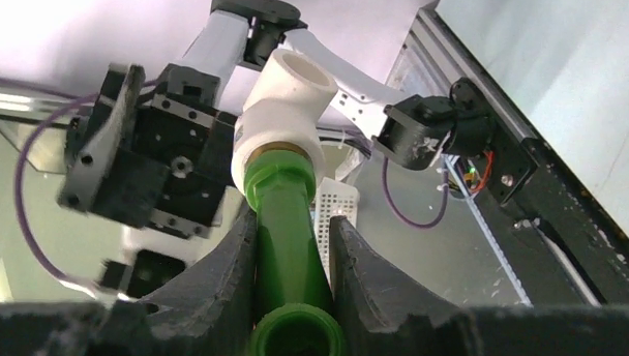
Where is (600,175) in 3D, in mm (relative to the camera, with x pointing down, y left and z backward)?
(-3, -284, -451)

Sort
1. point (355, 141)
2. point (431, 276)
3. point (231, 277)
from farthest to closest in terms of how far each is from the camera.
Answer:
point (355, 141) > point (431, 276) > point (231, 277)

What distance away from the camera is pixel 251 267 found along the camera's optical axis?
0.11 meters

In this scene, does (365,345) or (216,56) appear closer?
(365,345)

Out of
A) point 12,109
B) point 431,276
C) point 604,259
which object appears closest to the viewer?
point 604,259

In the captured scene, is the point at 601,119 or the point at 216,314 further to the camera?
the point at 601,119

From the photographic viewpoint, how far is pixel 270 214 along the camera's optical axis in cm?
14.3

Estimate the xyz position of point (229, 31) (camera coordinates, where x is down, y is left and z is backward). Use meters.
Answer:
(-0.191, 0.112, -0.571)

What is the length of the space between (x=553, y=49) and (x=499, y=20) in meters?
0.12

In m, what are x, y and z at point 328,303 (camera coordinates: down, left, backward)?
(0.031, -0.003, -0.112)

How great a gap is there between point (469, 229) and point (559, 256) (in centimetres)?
15.1

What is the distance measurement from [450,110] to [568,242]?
0.19 metres

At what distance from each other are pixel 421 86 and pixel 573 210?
0.37 meters

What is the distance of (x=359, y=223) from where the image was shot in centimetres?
97.0

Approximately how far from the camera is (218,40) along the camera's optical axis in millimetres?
549

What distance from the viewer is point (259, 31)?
2.022ft

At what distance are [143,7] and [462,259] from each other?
633mm

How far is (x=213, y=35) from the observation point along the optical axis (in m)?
0.56

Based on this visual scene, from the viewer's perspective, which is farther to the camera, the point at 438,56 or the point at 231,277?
the point at 438,56

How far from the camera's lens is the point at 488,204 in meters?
0.59

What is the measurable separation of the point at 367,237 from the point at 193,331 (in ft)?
2.91

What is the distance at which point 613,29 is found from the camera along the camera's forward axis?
0.45 metres

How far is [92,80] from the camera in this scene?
0.79 metres
